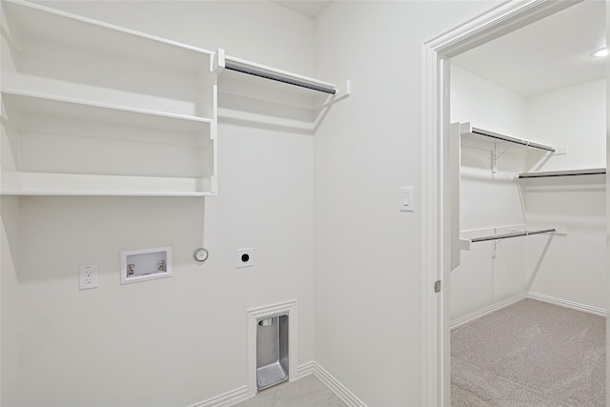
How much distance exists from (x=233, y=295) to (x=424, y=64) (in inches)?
66.6

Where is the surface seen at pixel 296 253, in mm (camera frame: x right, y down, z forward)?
(-59, 360, 2117)

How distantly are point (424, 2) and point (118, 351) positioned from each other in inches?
92.2

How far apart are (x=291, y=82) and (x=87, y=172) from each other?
1.19 m

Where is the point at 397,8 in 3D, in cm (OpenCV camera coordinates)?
(49, -103, 154)

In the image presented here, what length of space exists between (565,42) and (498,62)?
0.49 meters

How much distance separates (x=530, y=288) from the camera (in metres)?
3.86

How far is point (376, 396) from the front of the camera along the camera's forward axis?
1.70 metres

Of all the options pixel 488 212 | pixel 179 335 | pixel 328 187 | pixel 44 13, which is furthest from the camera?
pixel 488 212

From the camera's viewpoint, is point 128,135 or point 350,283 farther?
point 350,283

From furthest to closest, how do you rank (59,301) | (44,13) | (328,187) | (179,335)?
(328,187), (179,335), (59,301), (44,13)

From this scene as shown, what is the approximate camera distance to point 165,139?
161 centimetres

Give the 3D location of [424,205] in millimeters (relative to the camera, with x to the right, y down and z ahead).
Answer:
(578, 9, 1409)

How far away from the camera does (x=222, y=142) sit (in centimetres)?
180

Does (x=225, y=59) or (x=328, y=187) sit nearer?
(x=225, y=59)

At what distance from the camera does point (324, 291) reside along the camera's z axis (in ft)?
6.88

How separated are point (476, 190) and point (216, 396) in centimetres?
309

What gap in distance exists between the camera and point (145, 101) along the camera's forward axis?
156cm

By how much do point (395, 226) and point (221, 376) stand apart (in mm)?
1414

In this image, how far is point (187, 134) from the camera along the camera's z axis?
5.48 feet

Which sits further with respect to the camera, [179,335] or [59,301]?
[179,335]

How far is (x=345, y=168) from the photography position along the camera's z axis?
189 centimetres

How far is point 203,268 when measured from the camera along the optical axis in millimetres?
1756
